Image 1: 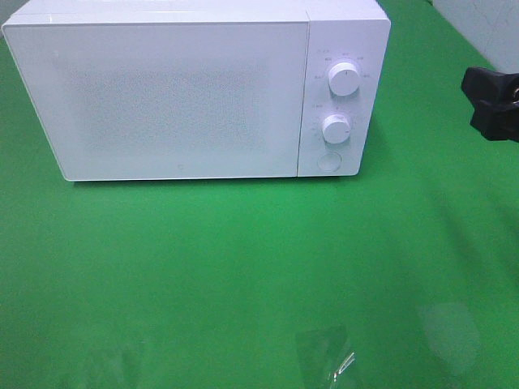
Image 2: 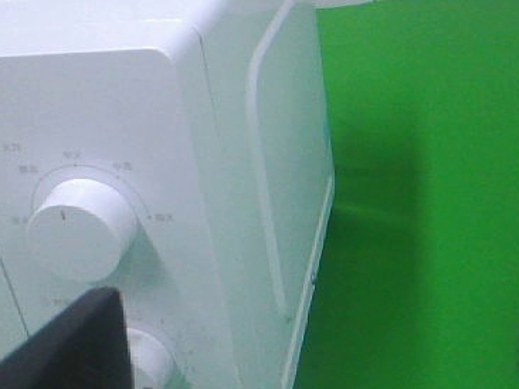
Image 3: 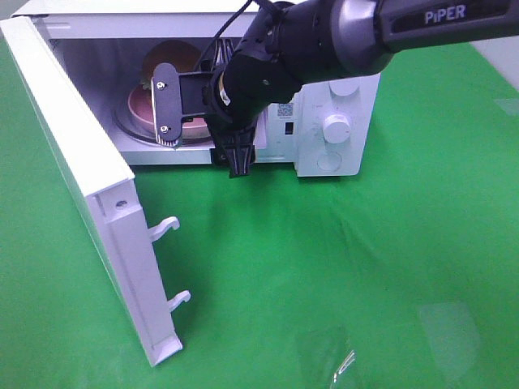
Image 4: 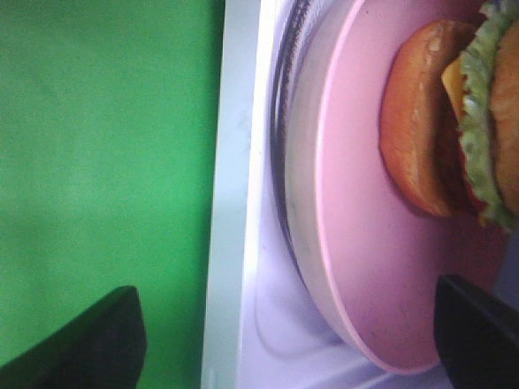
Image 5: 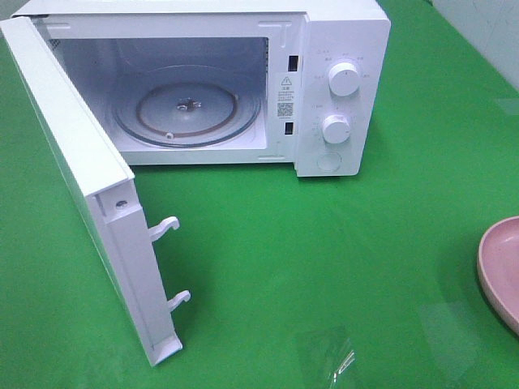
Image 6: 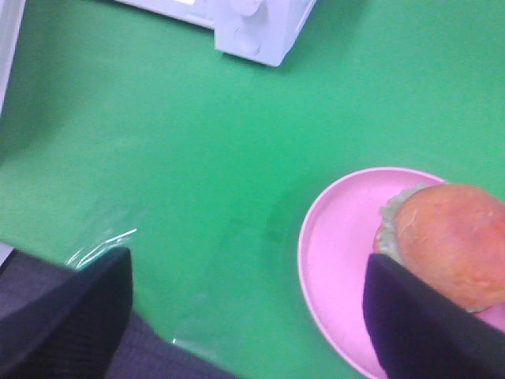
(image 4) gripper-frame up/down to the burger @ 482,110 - 0.036 m up
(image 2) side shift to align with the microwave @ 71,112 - 0.084 m to the left
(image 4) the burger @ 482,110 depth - 0.206 m
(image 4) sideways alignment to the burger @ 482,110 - 0.094 m to the right
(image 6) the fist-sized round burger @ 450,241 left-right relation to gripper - right
